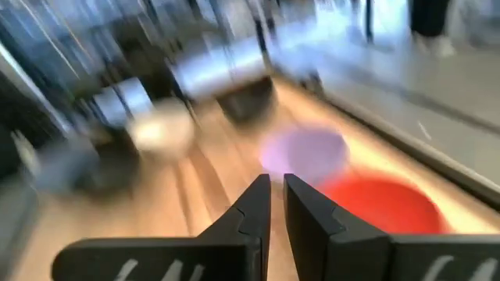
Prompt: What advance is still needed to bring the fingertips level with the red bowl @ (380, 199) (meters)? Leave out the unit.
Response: 0.209

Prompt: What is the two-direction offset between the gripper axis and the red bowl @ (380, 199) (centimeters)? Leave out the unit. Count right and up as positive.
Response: 16.9, -14.7

